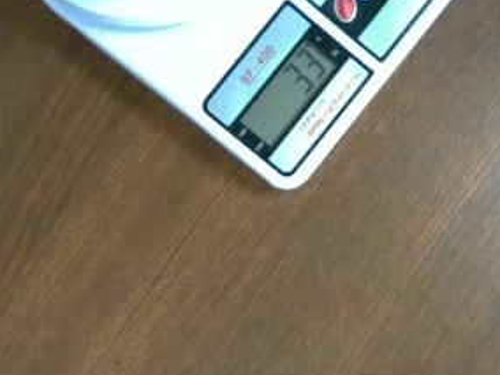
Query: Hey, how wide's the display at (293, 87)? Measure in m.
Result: ~0.021 m
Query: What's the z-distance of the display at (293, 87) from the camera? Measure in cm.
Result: ~27.9 cm
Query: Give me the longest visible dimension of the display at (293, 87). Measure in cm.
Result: ~5.1 cm
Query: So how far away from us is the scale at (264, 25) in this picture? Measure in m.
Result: ~0.278 m
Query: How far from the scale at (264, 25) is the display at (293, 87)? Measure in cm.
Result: ~3.3 cm
